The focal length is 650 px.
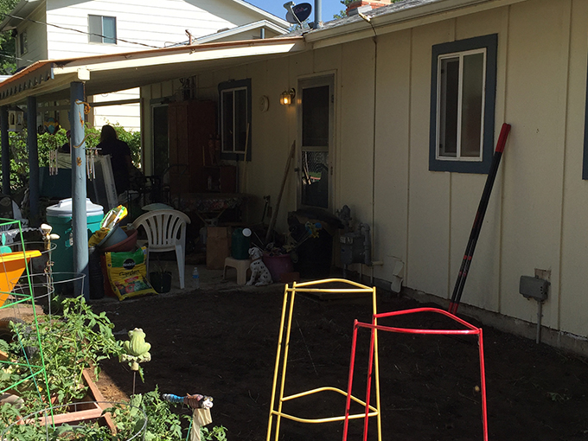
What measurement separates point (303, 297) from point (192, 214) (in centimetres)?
330

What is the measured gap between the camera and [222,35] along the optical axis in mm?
13027

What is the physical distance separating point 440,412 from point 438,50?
140 inches

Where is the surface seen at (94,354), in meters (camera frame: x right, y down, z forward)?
(-1.18, 0.79, 3.91)

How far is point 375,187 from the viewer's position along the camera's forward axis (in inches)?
287

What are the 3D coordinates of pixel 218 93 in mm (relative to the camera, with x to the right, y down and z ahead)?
(-1256, -2110, 10934)

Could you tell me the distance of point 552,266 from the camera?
5.19m

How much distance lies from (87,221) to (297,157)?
117 inches

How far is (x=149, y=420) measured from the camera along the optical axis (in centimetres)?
260

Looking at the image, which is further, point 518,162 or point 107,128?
point 107,128

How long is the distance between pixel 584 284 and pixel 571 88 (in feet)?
4.95

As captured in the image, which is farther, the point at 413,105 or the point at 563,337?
the point at 413,105

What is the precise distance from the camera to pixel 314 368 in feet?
16.3

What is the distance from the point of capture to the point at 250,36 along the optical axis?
14.1 m

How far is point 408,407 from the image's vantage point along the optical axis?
4.27 m

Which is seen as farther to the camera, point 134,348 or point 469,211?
point 469,211

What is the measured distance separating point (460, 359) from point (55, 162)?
648 centimetres

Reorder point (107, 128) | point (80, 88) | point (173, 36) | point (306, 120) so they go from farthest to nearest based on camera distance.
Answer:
point (173, 36) > point (107, 128) > point (306, 120) > point (80, 88)

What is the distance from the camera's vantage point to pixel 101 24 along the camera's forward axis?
2086cm

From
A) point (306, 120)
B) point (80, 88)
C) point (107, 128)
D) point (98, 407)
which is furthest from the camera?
point (107, 128)

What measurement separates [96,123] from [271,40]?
14986 millimetres

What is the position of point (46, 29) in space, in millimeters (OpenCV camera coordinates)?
(-7677, -5917, 20534)

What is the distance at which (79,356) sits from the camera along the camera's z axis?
3.79 metres
